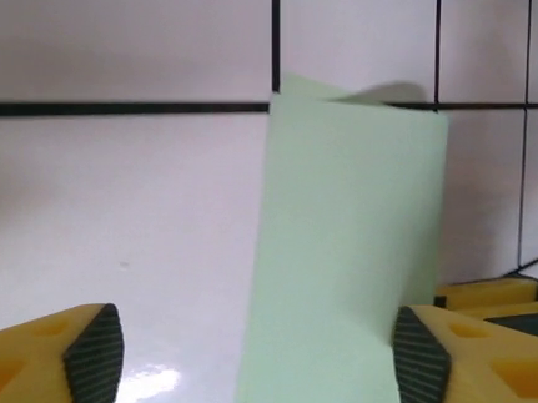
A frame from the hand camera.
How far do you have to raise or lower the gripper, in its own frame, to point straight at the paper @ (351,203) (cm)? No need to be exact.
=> Shift 3 cm down.
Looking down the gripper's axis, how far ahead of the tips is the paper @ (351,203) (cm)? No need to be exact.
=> I'd say 10 cm.
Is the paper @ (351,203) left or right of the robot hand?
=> I'm going with right.
